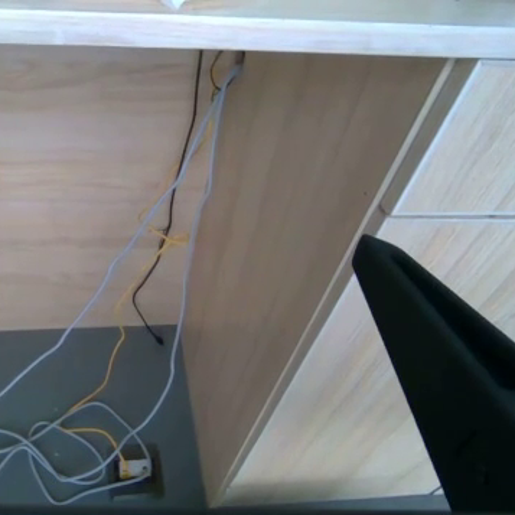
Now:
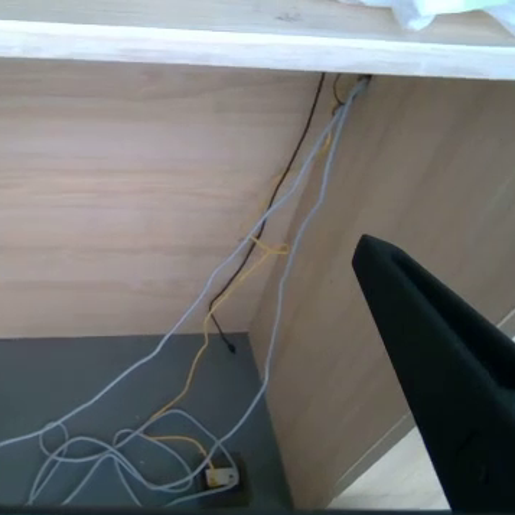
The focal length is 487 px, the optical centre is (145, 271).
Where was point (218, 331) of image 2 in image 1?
[143, 323]
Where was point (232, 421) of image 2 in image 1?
[152, 414]
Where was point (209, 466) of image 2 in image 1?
[120, 458]
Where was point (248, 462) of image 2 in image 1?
[162, 453]
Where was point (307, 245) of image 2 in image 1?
[209, 235]
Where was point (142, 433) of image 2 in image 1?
[58, 425]
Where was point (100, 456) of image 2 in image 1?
[13, 448]
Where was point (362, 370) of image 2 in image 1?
[241, 358]
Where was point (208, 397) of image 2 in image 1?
[130, 389]
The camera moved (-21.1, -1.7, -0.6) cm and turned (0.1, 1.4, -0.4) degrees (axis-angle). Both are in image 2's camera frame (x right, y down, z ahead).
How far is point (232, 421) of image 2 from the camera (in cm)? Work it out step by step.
Match in image 1: (152, 414)
Lens distortion: small
With the camera's turn undone = (152, 414) rotated by (-0.1, -1.4, 0.4) degrees = (139, 415)
Shift in x = 139 − 232 = -93 px
Pixels from centre = 139 − 145 = -6 px
Depth = (focal length × move right − pixels from centre × move ahead) ÷ shift = (487 × (-21.1) − (-6) × (-0.6)) ÷ (-93) = (-10275.7 − 3.6) ÷ (-93) = -10279.3 ÷ (-93) = 110.5 cm
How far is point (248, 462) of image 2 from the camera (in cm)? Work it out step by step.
Match in image 1: (162, 453)
Lens distortion: small
With the camera's turn undone = (162, 453) rotated by (-0.1, -1.4, 0.4) degrees = (149, 454)
Shift in x = 149 − 248 = -99 px
Pixels from centre = 149 − 145 = 4 px
Depth = (focal length × move right − pixels from centre × move ahead) ÷ shift = (487 × (-21.1) − 4 × (-0.6)) ÷ (-99) = (-10275.7 − (-2.4)) ÷ (-99) = -10273.3 ÷ (-99) = 103.8 cm
